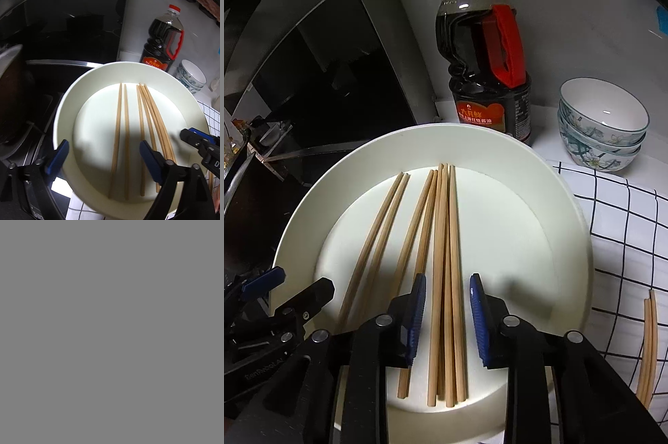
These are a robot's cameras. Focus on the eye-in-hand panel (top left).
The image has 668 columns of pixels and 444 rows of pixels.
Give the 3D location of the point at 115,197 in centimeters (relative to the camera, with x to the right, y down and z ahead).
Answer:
(1.1, 13.5, 11.8)

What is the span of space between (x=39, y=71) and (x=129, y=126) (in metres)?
0.35

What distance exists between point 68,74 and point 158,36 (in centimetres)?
27.7

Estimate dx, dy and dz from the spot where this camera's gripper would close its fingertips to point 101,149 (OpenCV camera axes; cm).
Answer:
(-0.7, 2.6, 3.3)

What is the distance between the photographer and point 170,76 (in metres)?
0.21

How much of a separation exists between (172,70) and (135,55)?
15.2 cm

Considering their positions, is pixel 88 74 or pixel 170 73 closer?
pixel 88 74

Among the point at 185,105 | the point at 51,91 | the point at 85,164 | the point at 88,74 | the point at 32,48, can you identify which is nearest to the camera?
the point at 85,164

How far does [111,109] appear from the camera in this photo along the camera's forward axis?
205mm

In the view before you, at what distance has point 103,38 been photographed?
23.9 centimetres

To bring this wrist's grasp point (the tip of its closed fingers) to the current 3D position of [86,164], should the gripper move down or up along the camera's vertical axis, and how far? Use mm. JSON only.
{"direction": "down", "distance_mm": 47}

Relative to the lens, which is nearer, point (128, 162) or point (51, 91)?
point (128, 162)

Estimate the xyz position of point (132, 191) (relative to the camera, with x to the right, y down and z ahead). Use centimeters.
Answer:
(3.8, 12.9, 12.7)

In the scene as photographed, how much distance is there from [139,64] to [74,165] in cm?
23.5

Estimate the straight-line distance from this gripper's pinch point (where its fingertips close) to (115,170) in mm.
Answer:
61

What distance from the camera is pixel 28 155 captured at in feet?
0.48

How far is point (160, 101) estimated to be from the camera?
23.6 cm

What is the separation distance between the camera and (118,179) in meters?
0.14

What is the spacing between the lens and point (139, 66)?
0.22m

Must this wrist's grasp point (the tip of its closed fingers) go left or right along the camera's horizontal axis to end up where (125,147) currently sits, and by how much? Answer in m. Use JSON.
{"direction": "right", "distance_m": 0.033}

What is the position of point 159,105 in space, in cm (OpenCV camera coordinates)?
(11.9, -1.1, 22.9)

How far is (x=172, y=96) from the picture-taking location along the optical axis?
235 mm

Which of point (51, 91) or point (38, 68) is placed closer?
point (51, 91)

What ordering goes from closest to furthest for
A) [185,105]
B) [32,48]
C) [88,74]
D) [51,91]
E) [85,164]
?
[85,164] < [88,74] < [185,105] < [51,91] < [32,48]

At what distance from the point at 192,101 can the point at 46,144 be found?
0.33 metres

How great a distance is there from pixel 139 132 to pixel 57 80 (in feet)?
0.86

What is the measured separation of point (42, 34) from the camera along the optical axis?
22.4 centimetres
